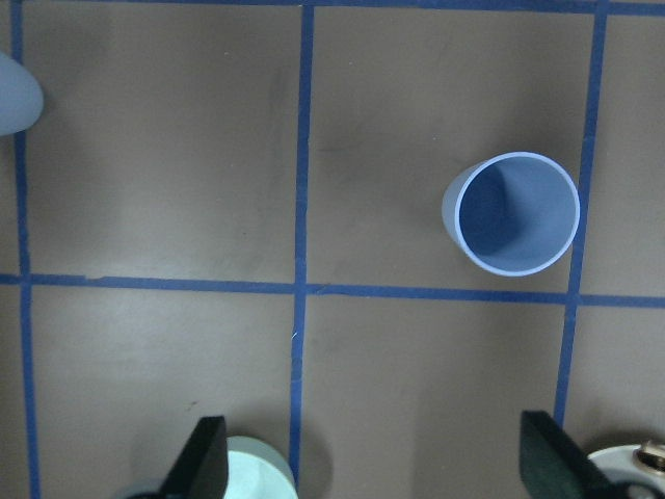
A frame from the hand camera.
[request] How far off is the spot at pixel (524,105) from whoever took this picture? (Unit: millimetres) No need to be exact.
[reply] 397 mm or so.
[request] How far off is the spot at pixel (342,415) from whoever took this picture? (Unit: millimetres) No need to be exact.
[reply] 439 mm or so.
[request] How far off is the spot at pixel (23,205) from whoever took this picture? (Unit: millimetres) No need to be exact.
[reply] 419 mm or so.
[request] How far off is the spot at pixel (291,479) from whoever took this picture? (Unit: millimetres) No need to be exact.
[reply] 415 mm or so.
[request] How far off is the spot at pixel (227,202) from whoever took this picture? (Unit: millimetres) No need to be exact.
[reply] 414 mm or so.
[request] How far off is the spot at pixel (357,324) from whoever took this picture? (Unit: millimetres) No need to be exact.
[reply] 427 mm or so.
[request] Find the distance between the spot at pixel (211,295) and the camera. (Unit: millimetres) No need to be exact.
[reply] About 427 mm.
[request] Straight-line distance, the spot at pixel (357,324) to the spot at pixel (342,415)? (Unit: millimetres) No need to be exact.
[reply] ~86 mm
